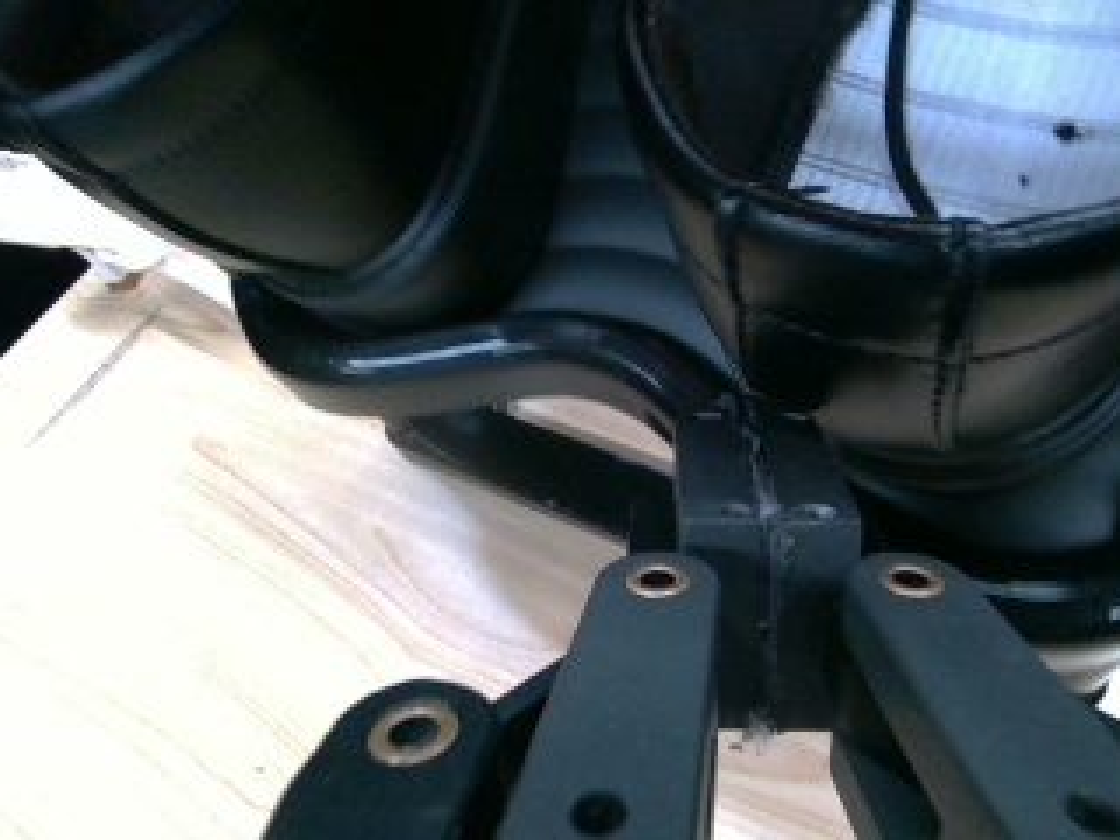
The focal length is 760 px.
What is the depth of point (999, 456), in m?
0.113
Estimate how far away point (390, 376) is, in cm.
19.0
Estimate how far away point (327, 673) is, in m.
0.273
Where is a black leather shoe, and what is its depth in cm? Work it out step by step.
Location: (320, 134)
Endpoints: (54, 166), (558, 166)
Span in the image = 558 - 54 = 504 px
Real span ≈ 9.9 cm
Depth = focal length × real span / span in the image = 760 × 9.9 / 504 = 14.9 cm
